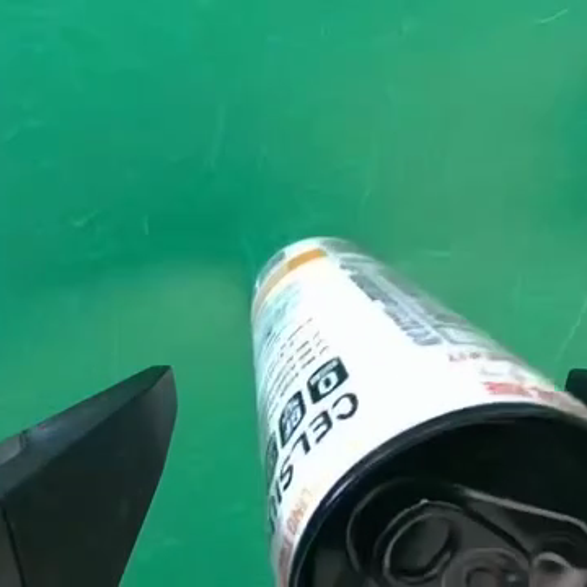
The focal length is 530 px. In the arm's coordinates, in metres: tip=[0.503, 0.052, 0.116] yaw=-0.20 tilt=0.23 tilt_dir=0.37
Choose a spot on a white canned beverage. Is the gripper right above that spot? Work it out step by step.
White canned beverage: pixel (441, 462)
Where the gripper would land: (373, 390)
Offset right in the image ~ -0.001 m
Offset up in the image ~ 0.004 m
Image right, in the arm's axes = (cos(yaw), sin(yaw)) = (cos(-0.20), sin(-0.20)) = (0.980, -0.199)
Image up, in the arm's axes = (-sin(yaw), cos(yaw)) = (0.199, 0.980)
Move = offset right * image right + offset up * image up = -0.001 * (0.980, -0.199) + 0.004 * (0.199, 0.980) = (0.000, 0.004) m
New position = tip + move = (0.503, 0.052) + (0.000, 0.004) = (0.503, 0.056) m
Distance to move = sqrt(0.000**2 + 0.004**2) = 0.004 m
Lined up (within 0.02 m)? 0.004 < 0.02, so yes
